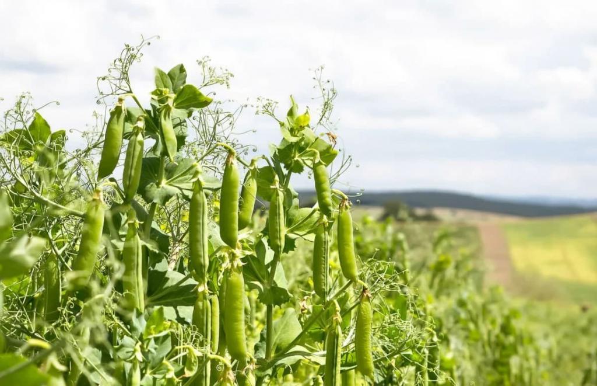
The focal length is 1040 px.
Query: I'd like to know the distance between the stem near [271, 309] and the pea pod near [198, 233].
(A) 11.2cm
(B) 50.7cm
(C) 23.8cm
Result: A
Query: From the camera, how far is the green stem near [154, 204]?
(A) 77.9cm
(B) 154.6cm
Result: A
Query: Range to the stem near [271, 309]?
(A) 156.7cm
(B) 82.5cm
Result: B
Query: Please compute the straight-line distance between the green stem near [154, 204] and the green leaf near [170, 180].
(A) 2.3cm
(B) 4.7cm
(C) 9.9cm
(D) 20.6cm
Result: A
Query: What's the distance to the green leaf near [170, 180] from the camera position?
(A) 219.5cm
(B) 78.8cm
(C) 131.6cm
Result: B
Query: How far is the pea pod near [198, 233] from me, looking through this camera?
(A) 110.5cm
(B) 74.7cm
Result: B
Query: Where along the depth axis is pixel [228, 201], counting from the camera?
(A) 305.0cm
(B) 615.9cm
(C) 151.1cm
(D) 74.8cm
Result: D
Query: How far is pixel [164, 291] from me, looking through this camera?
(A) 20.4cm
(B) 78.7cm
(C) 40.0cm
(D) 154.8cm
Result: B
